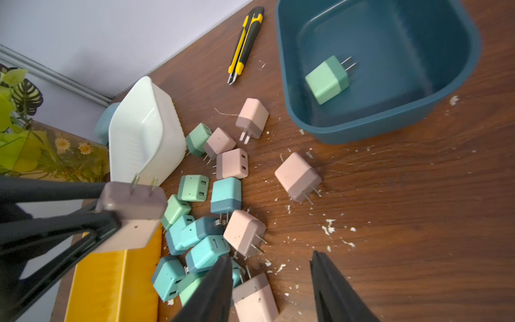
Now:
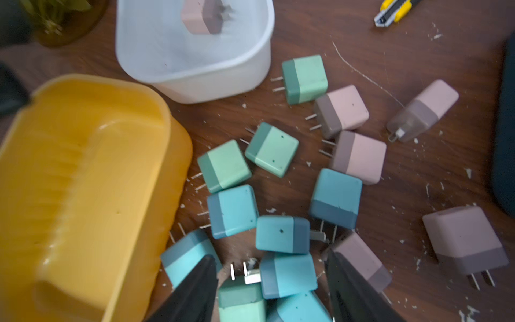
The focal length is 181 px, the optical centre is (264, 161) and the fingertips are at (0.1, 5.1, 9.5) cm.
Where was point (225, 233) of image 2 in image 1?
[175, 249]
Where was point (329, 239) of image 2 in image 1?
[225, 221]
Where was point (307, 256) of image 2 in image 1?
[206, 237]
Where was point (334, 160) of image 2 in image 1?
[217, 174]
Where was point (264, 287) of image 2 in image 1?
[188, 267]
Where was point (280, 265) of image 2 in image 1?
[193, 250]
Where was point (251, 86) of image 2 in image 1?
[179, 159]
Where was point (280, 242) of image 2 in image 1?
[191, 237]
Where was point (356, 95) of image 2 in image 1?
[220, 131]
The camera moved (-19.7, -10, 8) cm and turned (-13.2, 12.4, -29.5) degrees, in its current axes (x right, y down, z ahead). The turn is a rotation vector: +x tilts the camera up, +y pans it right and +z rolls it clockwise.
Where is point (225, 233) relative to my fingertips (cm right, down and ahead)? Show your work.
Same point in image 1: (175, 249)
Lens distortion: small
With the camera's turn undone = (175, 249) rotated by (13.2, -12.4, 29.5) degrees = (101, 144)
Shift in x = 101 − 225 = -124 px
Pixels from centre = 101 − 264 = -163 px
Depth = (focal length × move right − pixels from centre × move ahead) / shift = (181 × (-19.7) − (-163) × 8) / (-124) = (-3565.7 − (-1304)) / (-124) = -2261.7 / (-124) = 18.2 cm
Right of the camera ≈ -4.0 cm
Down from the camera ≈ 6.8 cm
Offset = (right, down, depth) − fingertips = (-4.0, 6.8, 18.2) − (0.1, 5.1, 9.5) = (-4.1, 1.7, 8.7) cm
Would closing now pinch that exact spot? no
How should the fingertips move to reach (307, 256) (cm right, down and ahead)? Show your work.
Same point in image 1: (206, 237)
Lens distortion: small
With the camera's turn undone = (206, 237) rotated by (13.2, -12.4, 29.5) degrees = (142, 149)
Shift in x = 142 − 307 = -165 px
Pixels from centre = 142 − 264 = -122 px
Depth = (focal length × move right − pixels from centre × move ahead) / shift = (181 × (-19.7) − (-122) × 8) / (-165) = (-3565.7 − (-976)) / (-165) = -2589.7 / (-165) = 15.7 cm
Right of the camera ≈ 3.7 cm
Down from the camera ≈ 7.7 cm
Offset = (right, down, depth) − fingertips = (3.7, 7.7, 15.7) − (0.1, 5.1, 9.5) = (3.6, 2.6, 6.2) cm
Would closing now pinch that exact spot? no
